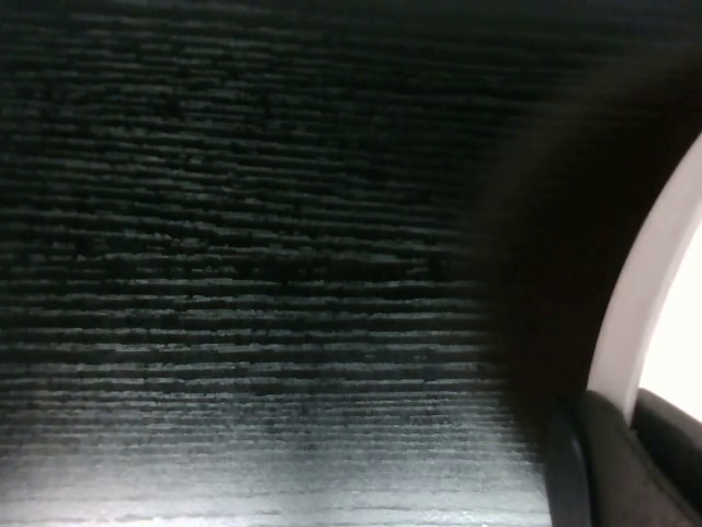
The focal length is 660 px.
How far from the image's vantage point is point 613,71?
179mm

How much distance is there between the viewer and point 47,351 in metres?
0.182

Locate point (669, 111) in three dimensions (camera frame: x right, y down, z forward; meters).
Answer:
(0.087, -0.044, 0.182)

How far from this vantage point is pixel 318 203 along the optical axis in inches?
7.08

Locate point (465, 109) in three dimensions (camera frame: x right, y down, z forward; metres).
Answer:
(0.032, -0.044, 0.178)

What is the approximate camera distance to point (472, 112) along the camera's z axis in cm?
17.9

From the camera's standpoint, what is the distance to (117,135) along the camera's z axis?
6.88 inches

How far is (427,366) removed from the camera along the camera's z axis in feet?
0.615

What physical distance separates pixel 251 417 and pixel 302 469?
2.1 cm

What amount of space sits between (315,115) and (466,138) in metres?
0.041

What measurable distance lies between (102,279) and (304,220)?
0.186ft

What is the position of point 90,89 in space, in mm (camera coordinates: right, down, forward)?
(-66, -47, 173)

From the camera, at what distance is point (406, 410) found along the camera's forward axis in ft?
0.620

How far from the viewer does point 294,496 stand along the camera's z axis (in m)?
0.191

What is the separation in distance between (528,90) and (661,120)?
38 mm

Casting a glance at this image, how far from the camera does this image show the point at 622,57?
0.179m

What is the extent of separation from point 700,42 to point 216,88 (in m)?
0.130
